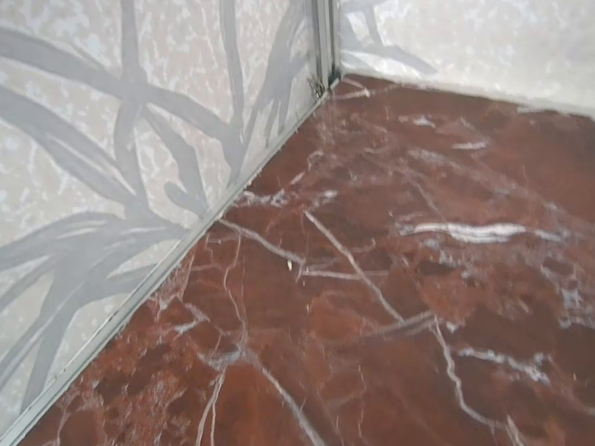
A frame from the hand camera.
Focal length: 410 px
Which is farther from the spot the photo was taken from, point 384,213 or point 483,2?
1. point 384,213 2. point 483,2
2. point 483,2
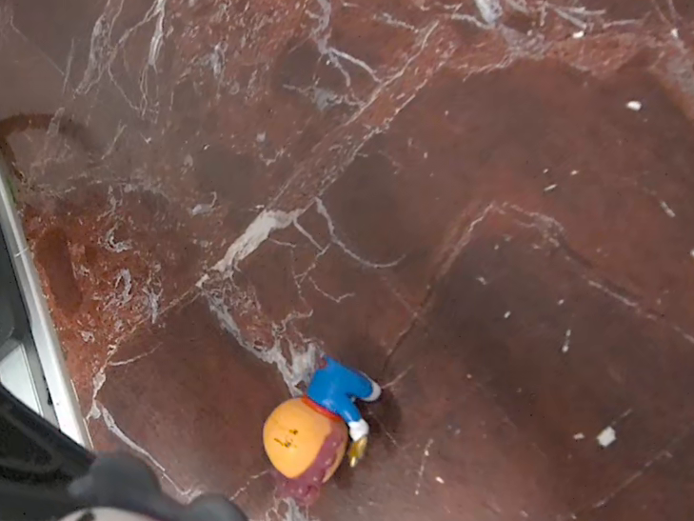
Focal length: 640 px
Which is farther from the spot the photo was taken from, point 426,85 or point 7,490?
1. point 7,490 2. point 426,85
2. point 426,85
